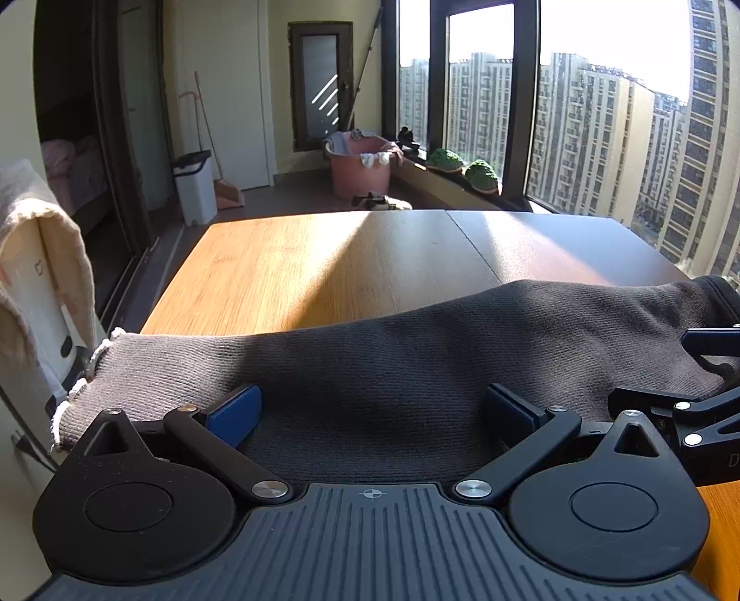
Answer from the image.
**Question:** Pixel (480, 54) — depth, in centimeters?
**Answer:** About 125.4 centimeters from the camera.

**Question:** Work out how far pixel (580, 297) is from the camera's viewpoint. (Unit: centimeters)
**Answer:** The depth is 18.5 centimeters.

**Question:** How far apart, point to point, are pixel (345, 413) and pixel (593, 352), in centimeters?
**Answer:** Approximately 13.3 centimeters.

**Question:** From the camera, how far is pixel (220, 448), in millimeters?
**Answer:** Looks like 74 millimeters.

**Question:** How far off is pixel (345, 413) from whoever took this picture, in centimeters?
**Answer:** Close to 13.7 centimeters.

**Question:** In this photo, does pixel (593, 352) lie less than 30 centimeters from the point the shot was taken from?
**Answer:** Yes.

